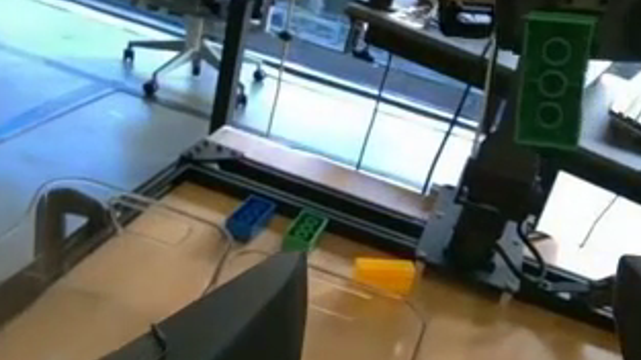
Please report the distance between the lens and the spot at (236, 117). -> about 2927mm
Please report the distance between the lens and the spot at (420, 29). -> about 1208mm
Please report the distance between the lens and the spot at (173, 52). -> about 3546mm
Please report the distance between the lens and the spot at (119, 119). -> about 2936mm
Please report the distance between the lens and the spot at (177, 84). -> about 3359mm
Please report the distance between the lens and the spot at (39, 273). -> about 642mm
